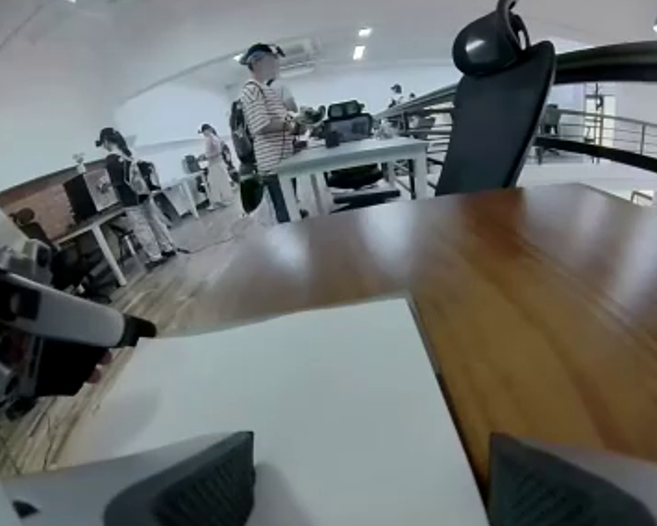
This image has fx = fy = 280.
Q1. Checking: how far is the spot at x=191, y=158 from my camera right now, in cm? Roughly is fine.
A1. 521 centimeters.

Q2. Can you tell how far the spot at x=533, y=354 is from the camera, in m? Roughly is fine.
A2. 0.12 meters.

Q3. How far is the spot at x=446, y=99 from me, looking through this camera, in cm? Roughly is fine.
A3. 123 centimeters.

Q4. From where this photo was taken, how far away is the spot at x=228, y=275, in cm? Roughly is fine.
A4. 31 centimeters.

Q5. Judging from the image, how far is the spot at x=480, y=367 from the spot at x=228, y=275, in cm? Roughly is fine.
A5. 27 centimeters.

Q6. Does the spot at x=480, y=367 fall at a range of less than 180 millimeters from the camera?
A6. Yes.

